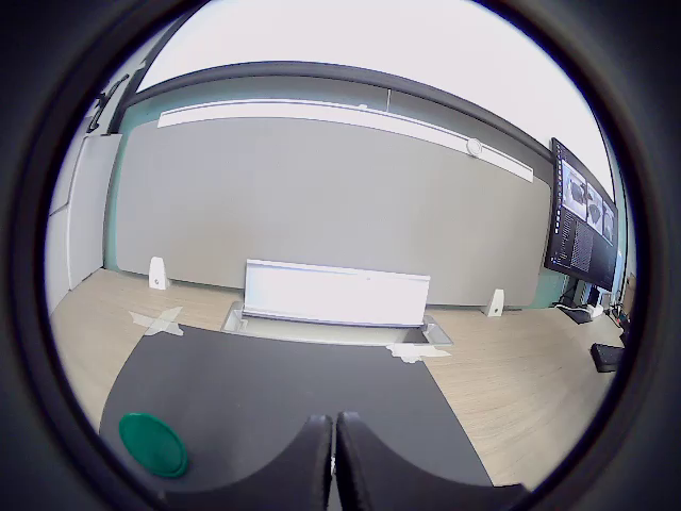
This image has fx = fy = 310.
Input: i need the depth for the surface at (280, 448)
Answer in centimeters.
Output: Somewhere near 20.1 centimeters.
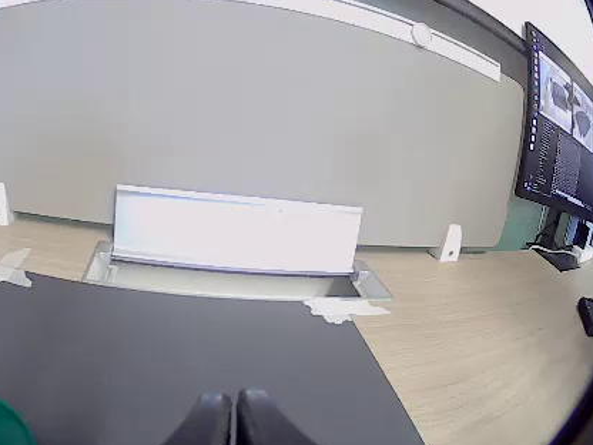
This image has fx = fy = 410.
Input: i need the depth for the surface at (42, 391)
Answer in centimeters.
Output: Somewhere near 20.0 centimeters.
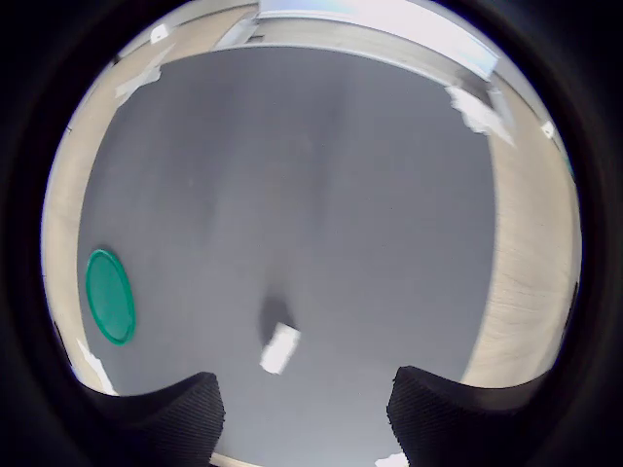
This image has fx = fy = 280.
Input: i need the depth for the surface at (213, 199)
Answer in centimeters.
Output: Somewhere near 16.2 centimeters.
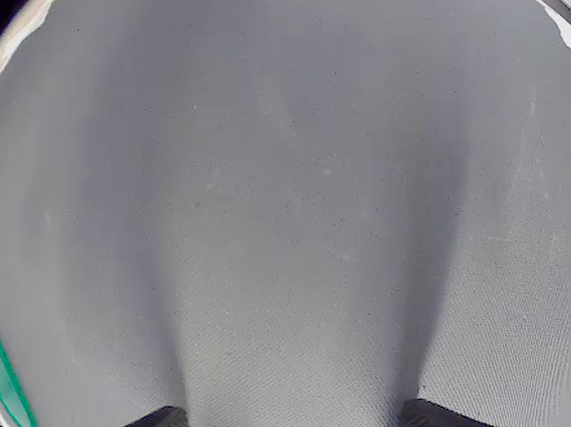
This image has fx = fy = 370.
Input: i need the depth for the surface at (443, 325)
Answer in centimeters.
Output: Somewhere near 7.8 centimeters.
